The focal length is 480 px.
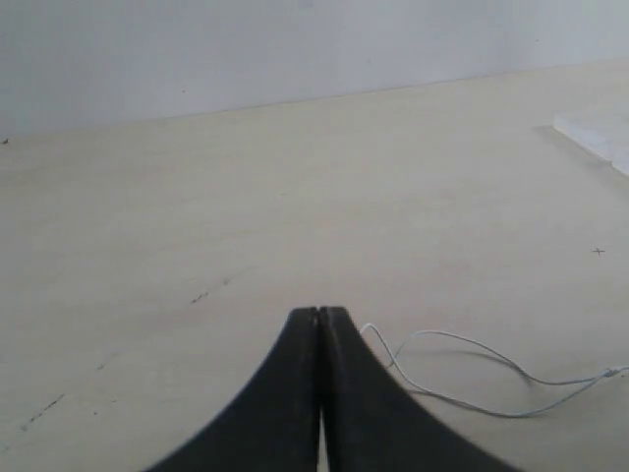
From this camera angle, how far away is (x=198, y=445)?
65 mm

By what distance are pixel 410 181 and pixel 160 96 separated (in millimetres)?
347

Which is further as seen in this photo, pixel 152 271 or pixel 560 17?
pixel 560 17

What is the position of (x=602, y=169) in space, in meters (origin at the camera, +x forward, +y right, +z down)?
(0.487, 0.289, -0.044)

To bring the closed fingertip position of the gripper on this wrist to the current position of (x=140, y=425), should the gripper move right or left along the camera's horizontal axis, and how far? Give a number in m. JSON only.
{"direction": "left", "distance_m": 0.104}

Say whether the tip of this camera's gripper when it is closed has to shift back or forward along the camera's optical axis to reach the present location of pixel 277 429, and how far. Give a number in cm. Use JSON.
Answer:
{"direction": "back", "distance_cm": 5.1}

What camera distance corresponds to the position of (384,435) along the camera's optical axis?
0.217 ft

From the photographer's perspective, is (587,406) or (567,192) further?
(567,192)

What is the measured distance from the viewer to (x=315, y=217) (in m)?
0.447

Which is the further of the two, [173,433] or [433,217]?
[433,217]

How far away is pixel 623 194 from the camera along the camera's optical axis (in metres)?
0.451

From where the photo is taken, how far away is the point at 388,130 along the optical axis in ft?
1.921

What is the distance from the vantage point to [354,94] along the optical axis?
0.678 metres

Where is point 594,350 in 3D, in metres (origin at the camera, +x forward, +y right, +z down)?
(0.315, 0.181, 0.088)

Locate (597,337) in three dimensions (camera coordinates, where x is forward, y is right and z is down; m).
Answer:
(0.322, 0.187, 0.081)

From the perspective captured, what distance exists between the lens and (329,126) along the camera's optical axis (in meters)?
0.602

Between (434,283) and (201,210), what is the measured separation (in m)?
0.229

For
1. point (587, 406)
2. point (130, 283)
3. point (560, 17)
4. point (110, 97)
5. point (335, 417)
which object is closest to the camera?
point (335, 417)

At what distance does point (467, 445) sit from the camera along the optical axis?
0.063m

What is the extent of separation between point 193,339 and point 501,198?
30.5 centimetres

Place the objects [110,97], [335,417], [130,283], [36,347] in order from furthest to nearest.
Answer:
[110,97]
[130,283]
[36,347]
[335,417]

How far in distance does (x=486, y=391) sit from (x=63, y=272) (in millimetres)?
334

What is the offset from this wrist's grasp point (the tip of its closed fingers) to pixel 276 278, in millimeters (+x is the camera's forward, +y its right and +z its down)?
(264, -31, 19)

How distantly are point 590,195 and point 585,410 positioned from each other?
0.780ft

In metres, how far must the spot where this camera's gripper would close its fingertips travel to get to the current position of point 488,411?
0.209

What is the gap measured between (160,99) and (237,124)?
0.106m

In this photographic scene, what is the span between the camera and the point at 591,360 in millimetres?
308
